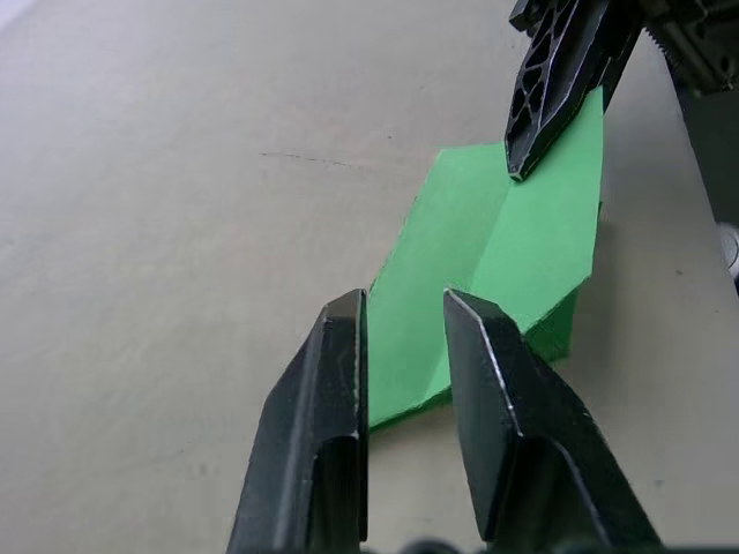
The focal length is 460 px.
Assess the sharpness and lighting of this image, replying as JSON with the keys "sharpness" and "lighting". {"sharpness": "slightly soft", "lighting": "fairly even, brighter toward the upper left"}
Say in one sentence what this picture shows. A folded piece of green paper is held at its upper end by a black robotic gripper, while the two dark jaws of another gripper reach toward it from the bottom of the view.
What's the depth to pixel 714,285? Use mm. 186
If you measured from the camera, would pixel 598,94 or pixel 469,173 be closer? pixel 598,94
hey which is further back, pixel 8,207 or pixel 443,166 pixel 443,166
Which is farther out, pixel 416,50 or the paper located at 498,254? pixel 416,50
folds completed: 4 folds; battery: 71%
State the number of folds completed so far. So far, 4 folds have been completed.
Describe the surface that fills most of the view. It is a plain, light greyish-beige surface with a few small marks on it.
